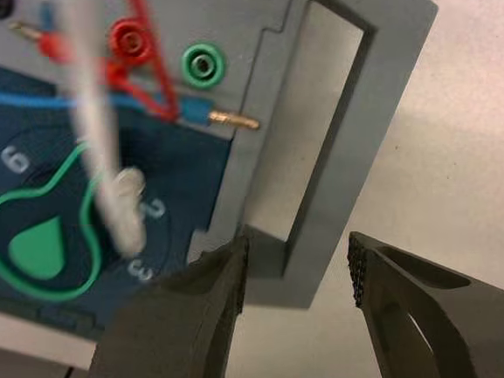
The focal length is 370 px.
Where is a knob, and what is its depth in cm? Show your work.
Pixel: (40, 236)
Endpoints: (25, 185), (89, 287)
Size in the image = sqrt((89 - 25)^2 + (287 - 185)^2) = 120 px
Actual size: about 3.9 cm
Distance from the camera = focal length * actual size / size in the image = 370 * 3.9 / 120 = 12.0 cm
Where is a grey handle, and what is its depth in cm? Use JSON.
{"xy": [345, 148], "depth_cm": 12.3}
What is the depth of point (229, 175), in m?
0.128
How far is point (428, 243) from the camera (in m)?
0.225
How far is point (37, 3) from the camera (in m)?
0.113
